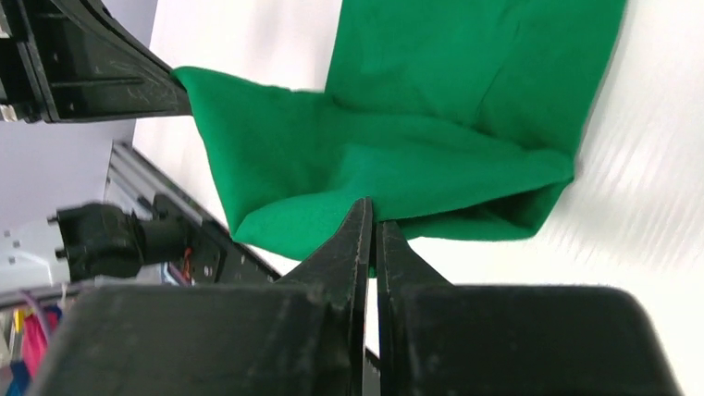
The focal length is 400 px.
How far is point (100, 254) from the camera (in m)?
0.447
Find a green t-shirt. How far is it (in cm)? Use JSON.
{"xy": [439, 129], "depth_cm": 30.4}
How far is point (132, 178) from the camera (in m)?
0.691
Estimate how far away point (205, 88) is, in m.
0.257
